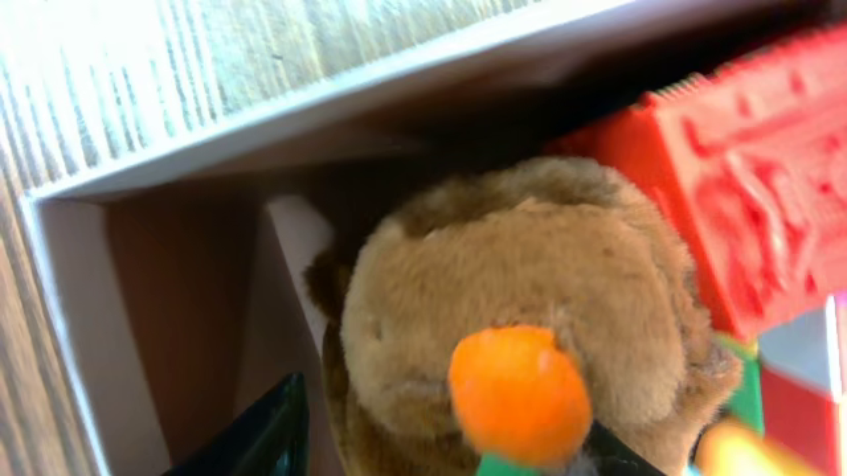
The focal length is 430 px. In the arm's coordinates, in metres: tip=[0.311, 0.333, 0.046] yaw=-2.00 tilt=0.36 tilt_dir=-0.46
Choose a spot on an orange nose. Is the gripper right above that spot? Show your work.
Orange nose: pixel (522, 403)
Where the gripper would land: (418, 394)
Offset right in the picture ≈ 0.016 m
Offset up in the picture ≈ 0.012 m, ignoring height (the point only appears below the landing spot because of the viewpoint)
Picture right, in the arm's axes = (cos(yaw), sin(yaw)) = (cos(-2.00), sin(-2.00)) = (-0.416, -0.909)
Picture up, in the arm's axes = (-sin(yaw), cos(yaw)) = (0.909, -0.416)
Move = offset right × picture right + offset up × picture up = 0.016 × (-0.416, -0.909) + 0.012 × (0.909, -0.416) = (0.004, -0.020) m
Target = tip + move = (0.311, 0.333) + (0.004, -0.020) = (0.315, 0.313) m
Distance to move = √(0.004² + (-0.020)²) = 0.02040 m
Lined up (within 0.02 m)? 0.02040 ≥ 0.02, so no
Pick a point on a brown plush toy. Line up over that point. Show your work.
Brown plush toy: pixel (536, 245)
Where the gripper would land: (418, 394)
Offset right in the picture ≈ 0.020 m
Offset up in the picture ≈ 0.035 m
Picture right, in the arm's axes = (cos(yaw), sin(yaw)) = (cos(-2.00), sin(-2.00)) = (-0.416, -0.909)
Picture up, in the arm's axes = (-sin(yaw), cos(yaw)) = (0.909, -0.416)
Move = offset right × picture right + offset up × picture up = 0.020 × (-0.416, -0.909) + 0.035 × (0.909, -0.416) = (0.023, -0.033) m
Target = tip + move = (0.311, 0.333) + (0.023, -0.033) = (0.334, 0.300) m
Distance to move = √(0.023² + (-0.033)²) = 0.040 m
Lined up to begin with (within 0.02 m)? 0.040 ≥ 0.02, so no
